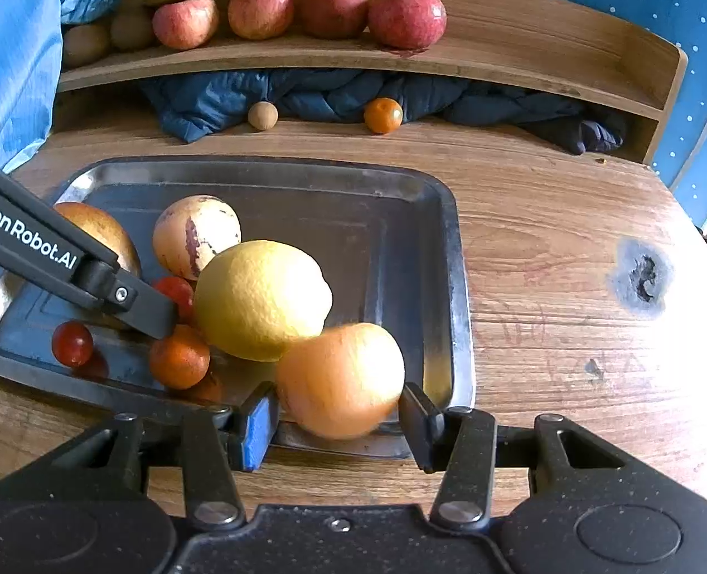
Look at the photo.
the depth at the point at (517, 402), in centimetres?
Approximately 21.6 cm.
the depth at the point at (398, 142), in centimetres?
Approximately 35.7 cm.
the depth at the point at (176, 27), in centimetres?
Approximately 30.8 cm.
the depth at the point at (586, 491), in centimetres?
Approximately 5.6 cm.
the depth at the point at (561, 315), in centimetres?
Approximately 25.3 cm.
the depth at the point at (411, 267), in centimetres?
Approximately 27.0 cm.
